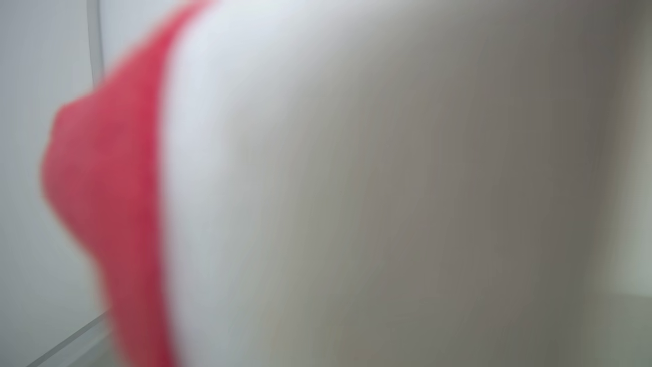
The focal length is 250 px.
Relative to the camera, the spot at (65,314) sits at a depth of 59.9 cm.
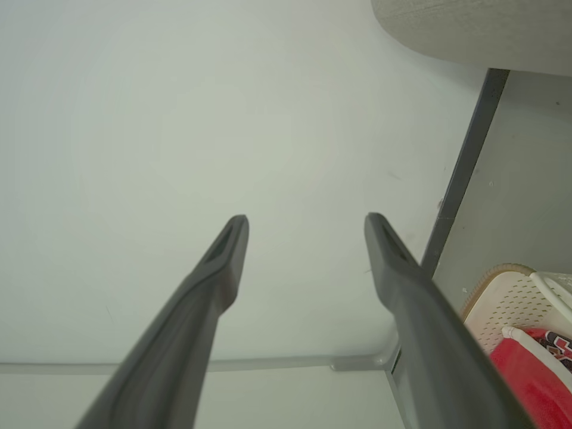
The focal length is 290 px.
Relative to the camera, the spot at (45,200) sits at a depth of 55.1 cm.
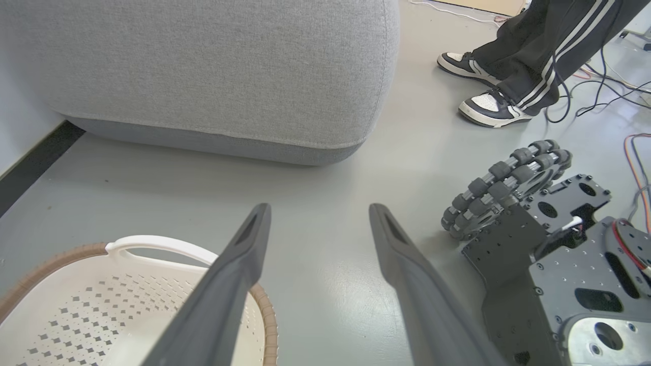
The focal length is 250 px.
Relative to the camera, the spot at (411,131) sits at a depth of 63.6 cm.
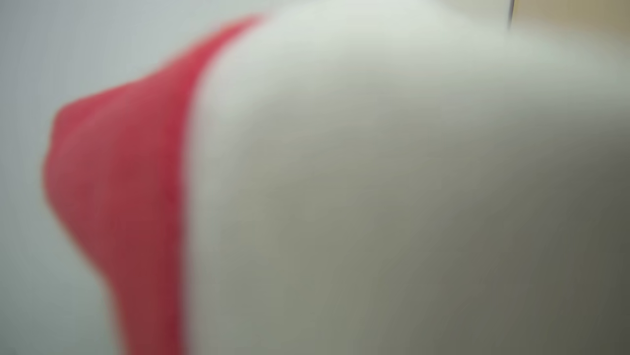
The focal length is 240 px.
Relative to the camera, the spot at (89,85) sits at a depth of 36.6 cm.
